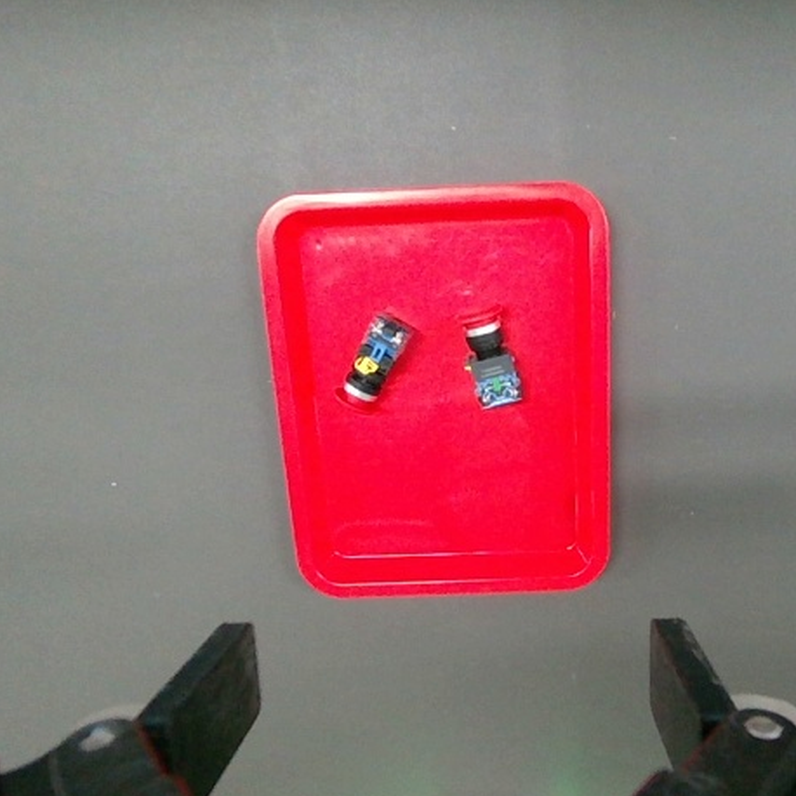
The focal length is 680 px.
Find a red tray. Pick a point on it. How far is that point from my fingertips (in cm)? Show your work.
Where the fingertips would meet: at (456, 665), depth ≈ 16.4 cm
Red tray: at (426, 490), depth ≈ 58.2 cm
Ahead = object depth − fingertip depth = 58.2 − 16.4 = 41.8 cm
Right of the fingertips ≈ -5.2 cm
Down from the fingertips ≈ 0.7 cm
Straight-line distance = √(ahead² + right² + down²) = √(41.8² + (-5.2)² + 0.7²) = 42.1 cm
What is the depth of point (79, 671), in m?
0.631
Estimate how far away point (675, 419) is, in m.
0.568
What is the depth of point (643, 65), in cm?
50.0
